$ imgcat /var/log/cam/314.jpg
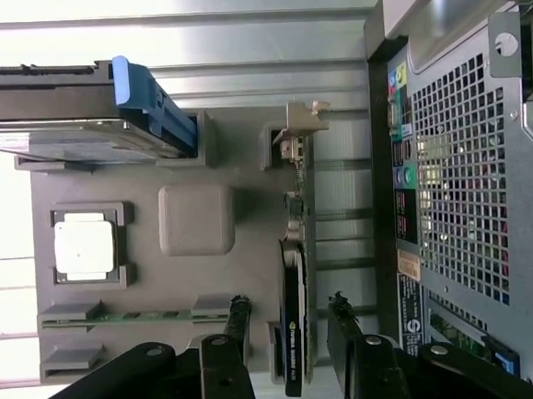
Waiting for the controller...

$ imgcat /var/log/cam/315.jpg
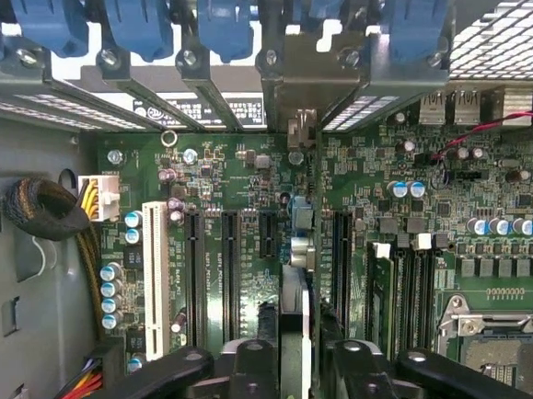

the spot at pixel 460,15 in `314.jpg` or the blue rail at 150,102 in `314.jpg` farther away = The spot at pixel 460,15 in `314.jpg`
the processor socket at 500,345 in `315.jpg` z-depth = 0.20 metres
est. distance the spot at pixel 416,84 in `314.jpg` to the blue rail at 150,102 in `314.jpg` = 0.17 metres
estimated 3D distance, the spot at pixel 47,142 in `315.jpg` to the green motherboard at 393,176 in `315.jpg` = 0.18 metres
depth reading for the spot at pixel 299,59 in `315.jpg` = 0.09 metres
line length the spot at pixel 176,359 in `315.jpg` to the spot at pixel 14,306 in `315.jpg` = 0.10 metres
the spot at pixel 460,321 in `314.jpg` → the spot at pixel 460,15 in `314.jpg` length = 0.16 metres
